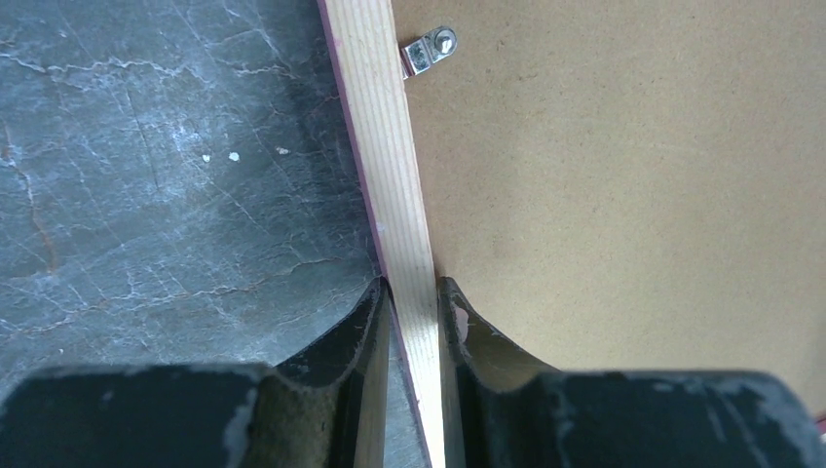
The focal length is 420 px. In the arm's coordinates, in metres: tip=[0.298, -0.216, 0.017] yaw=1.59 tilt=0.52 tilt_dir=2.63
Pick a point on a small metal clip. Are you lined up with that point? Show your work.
Small metal clip: at (434, 46)
Where the gripper would land: (408, 276)
Error right in the picture ≈ 0.006 m
Error up in the picture ≈ 0.078 m
Picture right, in the arm's axes = (cos(yaw), sin(yaw)) = (cos(1.59), sin(1.59)) = (-0.019, 1.000)
Picture up, in the arm's axes = (-sin(yaw), cos(yaw)) = (-1.000, -0.019)
Move = error right * picture right + error up * picture up = 0.006 * (-0.019, 1.000) + 0.078 * (-1.000, -0.019) = (-0.078, 0.005) m
New position = tip + move = (0.298, -0.216) + (-0.078, 0.005) = (0.220, -0.211) m
Distance to move = sqrt((-0.078)^2 + 0.005^2) = 0.078 m
Lined up (within 0.02 m)? 0.078 >= 0.02, so no
